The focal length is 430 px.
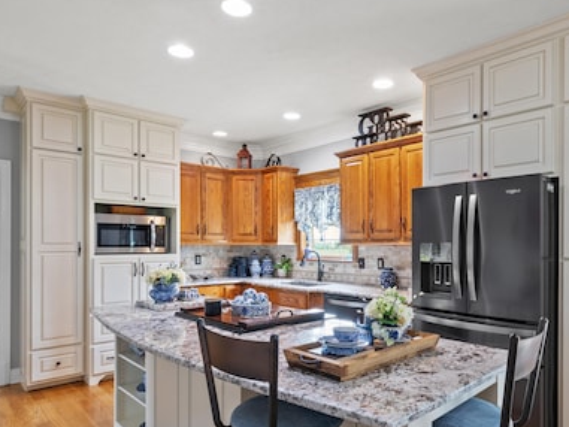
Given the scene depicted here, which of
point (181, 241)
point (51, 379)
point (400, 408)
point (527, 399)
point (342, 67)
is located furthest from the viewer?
point (181, 241)

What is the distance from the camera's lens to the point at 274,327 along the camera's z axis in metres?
2.15

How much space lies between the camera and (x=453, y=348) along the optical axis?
172cm

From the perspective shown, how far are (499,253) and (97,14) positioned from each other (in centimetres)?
274

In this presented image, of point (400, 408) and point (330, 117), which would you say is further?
point (330, 117)

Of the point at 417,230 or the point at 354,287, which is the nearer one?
the point at 417,230

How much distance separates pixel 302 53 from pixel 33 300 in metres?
3.13

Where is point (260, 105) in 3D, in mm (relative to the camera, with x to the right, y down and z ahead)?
(-206, -1022, 4308)

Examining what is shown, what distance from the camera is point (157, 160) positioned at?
468 cm

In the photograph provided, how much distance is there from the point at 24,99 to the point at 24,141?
0.38 metres

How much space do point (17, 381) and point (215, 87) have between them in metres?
3.33

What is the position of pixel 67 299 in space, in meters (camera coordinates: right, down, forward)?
(-1.98, 0.81, 4.18)

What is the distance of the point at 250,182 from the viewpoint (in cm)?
553

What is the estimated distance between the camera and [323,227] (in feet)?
16.6

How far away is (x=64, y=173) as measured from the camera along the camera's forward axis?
427cm

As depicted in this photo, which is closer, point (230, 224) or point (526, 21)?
point (526, 21)

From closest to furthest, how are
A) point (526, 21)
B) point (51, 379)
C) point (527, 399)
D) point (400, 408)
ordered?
point (400, 408)
point (527, 399)
point (526, 21)
point (51, 379)

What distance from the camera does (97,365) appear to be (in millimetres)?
4166

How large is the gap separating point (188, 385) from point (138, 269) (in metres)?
2.63

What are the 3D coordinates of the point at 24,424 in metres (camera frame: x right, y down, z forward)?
(-1.88, 1.56, 3.26)

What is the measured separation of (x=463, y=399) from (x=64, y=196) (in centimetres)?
400

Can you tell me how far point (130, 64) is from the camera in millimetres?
3461

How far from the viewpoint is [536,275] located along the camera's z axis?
7.57 ft
